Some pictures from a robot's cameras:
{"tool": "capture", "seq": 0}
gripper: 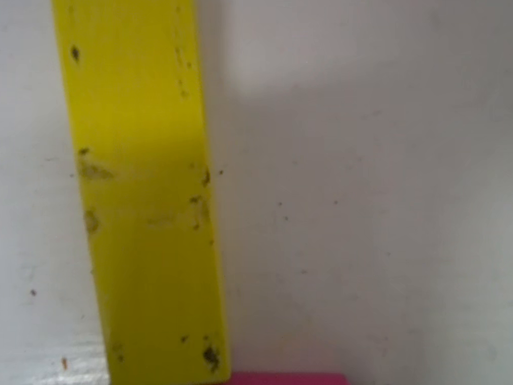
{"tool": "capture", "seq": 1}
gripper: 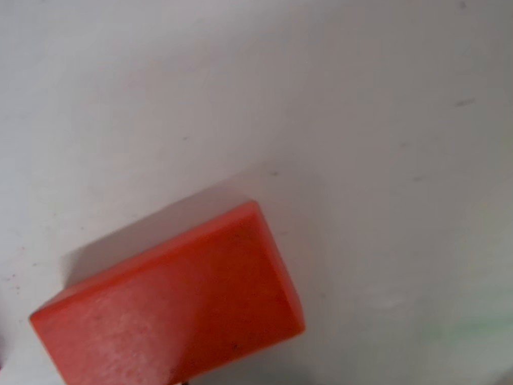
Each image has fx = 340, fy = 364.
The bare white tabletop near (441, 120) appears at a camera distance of 84 mm.
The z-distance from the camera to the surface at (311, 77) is 82 mm.
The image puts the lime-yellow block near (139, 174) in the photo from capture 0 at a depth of 72 mm.
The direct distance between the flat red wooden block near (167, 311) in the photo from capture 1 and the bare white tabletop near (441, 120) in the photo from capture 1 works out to 76 mm.
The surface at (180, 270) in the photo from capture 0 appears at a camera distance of 76 mm.
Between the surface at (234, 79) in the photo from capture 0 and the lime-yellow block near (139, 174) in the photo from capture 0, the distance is 32 mm.
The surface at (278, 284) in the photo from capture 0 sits 92 mm from the camera.
